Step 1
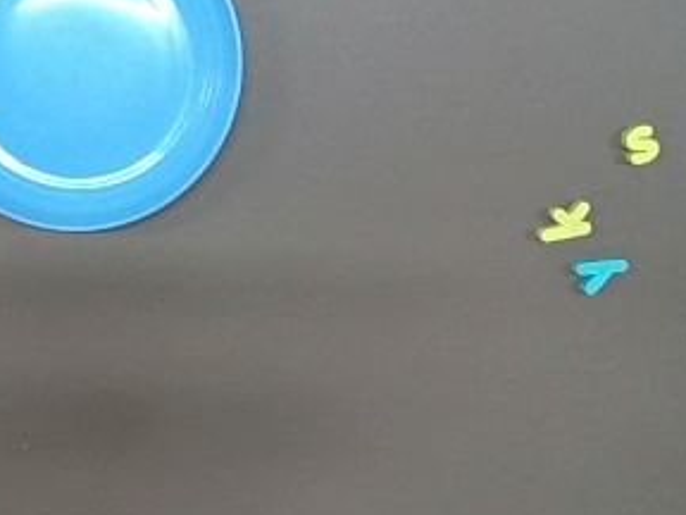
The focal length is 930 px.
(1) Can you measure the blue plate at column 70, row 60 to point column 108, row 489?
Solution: about 28.2 cm
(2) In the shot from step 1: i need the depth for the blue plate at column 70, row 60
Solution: about 53.8 cm
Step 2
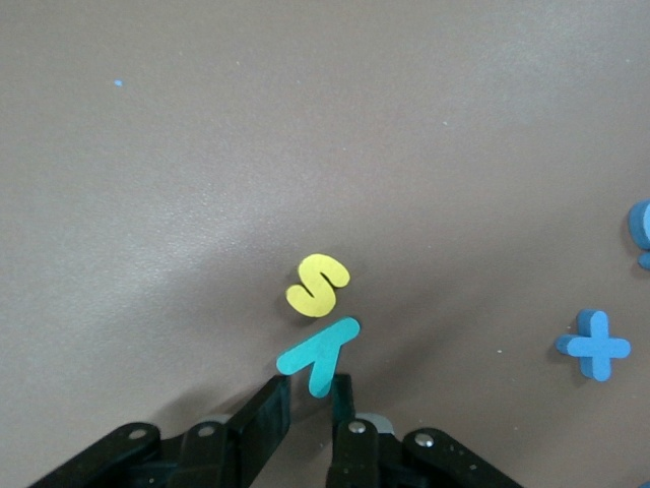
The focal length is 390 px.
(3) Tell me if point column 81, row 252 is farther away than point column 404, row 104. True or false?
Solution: false
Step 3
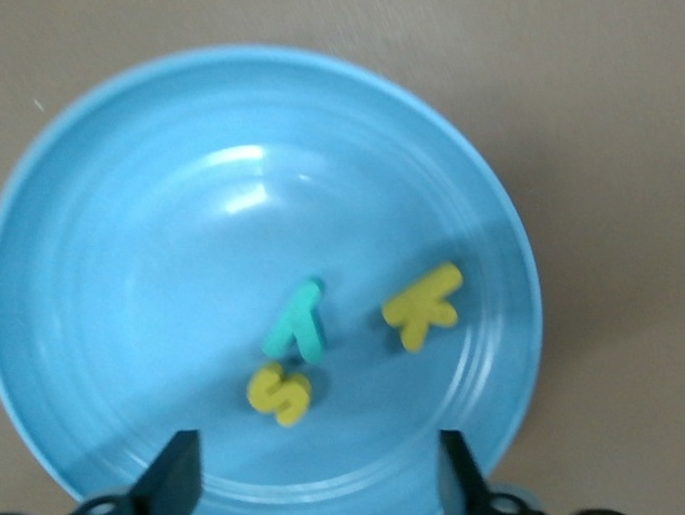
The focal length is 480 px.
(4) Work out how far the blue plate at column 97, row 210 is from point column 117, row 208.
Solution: about 0.7 cm
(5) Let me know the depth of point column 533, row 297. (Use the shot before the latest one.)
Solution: about 17.4 cm
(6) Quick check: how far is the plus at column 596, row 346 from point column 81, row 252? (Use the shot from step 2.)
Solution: about 21.5 cm
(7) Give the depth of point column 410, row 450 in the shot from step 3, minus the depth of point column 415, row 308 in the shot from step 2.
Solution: 2.8 cm
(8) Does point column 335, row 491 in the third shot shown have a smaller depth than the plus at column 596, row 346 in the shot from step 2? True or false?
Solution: false
